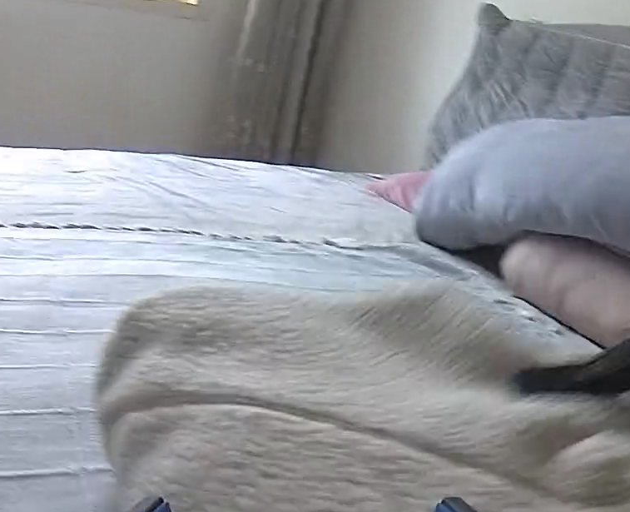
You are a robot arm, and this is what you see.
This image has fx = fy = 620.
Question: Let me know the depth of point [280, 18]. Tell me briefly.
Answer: Somewhere near 2.41 m.

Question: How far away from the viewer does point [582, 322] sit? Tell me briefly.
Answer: The camera is 0.86 m from point [582, 322].

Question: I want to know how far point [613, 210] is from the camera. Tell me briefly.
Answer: 0.80 m or so.

